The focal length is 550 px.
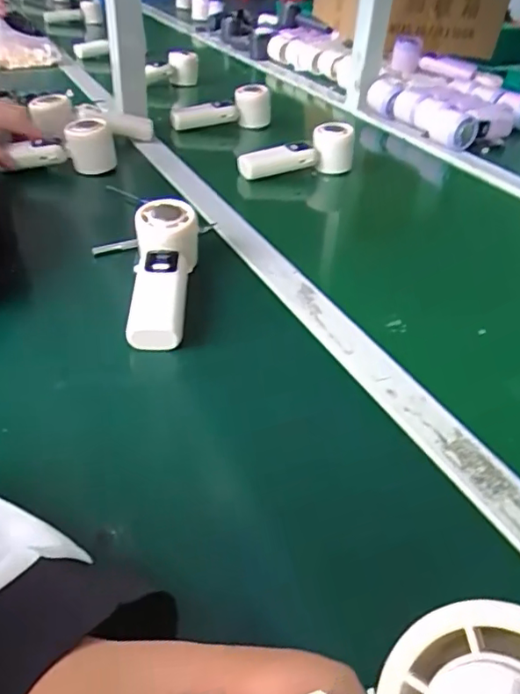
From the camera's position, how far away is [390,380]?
43.1 centimetres

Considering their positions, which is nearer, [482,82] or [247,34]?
[482,82]

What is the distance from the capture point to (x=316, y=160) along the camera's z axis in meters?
0.772

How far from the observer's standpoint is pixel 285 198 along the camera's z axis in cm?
79.3

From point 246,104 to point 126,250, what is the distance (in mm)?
467

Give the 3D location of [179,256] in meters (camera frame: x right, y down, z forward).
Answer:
(-0.072, -0.082, 0.497)

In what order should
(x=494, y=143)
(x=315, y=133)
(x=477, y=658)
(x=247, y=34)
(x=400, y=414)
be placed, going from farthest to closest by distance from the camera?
(x=247, y=34) > (x=494, y=143) > (x=315, y=133) > (x=400, y=414) > (x=477, y=658)

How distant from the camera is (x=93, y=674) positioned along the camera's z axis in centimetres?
17.9

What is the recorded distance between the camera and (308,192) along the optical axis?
792 millimetres

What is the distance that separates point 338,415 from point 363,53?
0.722 meters

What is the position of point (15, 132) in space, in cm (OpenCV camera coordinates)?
(-32.0, -28.1, 72.3)

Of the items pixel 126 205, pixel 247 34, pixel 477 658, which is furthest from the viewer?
pixel 247 34

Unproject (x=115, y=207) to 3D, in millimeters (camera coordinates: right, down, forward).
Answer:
(-188, -181, 719)

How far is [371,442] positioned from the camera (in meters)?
0.570

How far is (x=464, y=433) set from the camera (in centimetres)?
39.2

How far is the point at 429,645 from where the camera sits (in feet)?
0.442

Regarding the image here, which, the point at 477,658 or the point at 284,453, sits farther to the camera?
the point at 284,453

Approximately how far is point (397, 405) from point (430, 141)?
67.7 centimetres

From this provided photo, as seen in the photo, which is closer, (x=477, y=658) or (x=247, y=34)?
(x=477, y=658)

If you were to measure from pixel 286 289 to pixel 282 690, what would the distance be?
15.82 inches

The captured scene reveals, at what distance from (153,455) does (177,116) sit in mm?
610

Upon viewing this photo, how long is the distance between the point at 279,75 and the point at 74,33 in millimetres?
854

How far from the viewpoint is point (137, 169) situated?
29.51 inches
